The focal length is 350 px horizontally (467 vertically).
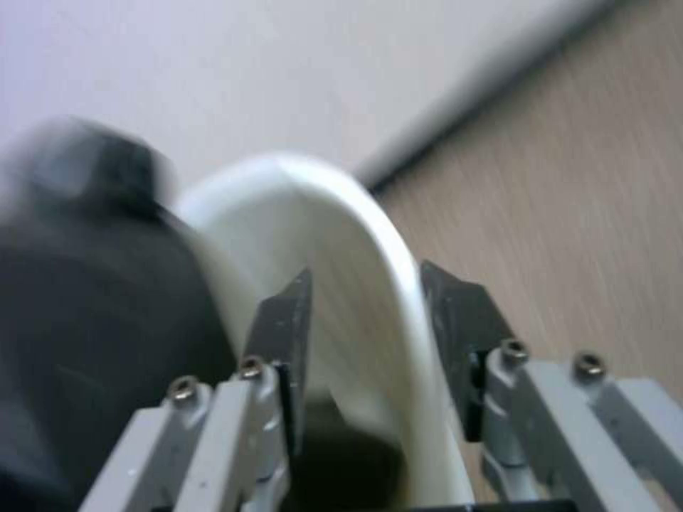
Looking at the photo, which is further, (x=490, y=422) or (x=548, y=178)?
(x=548, y=178)

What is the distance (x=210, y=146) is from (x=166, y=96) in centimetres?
6.8

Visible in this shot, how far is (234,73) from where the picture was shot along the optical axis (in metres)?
0.405

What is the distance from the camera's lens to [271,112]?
450 millimetres

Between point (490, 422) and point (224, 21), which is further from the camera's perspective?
point (224, 21)

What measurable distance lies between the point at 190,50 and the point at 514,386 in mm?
408

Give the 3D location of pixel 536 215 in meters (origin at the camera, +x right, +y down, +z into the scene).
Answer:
(0.229, -0.039, 0.402)

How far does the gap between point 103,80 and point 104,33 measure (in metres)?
0.036

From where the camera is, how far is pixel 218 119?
16.72 inches

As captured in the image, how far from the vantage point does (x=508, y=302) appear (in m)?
0.380

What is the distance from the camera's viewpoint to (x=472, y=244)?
1.380 ft

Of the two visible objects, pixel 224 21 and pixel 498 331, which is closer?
pixel 498 331

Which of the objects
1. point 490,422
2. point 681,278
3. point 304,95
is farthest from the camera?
point 304,95

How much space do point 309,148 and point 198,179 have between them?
15.6cm

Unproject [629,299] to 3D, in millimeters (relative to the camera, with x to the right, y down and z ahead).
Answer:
(283, 29, 335)

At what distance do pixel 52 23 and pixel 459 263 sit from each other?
1.480 feet

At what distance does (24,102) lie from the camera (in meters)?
0.336

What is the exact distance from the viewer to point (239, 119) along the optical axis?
0.437 meters

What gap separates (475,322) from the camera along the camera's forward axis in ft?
0.271

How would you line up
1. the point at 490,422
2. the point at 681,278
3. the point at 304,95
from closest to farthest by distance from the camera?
the point at 490,422 → the point at 681,278 → the point at 304,95

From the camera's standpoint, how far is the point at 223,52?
0.387m

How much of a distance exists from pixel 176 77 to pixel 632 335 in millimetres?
505

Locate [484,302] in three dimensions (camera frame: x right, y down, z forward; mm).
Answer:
(37, 8, 89)
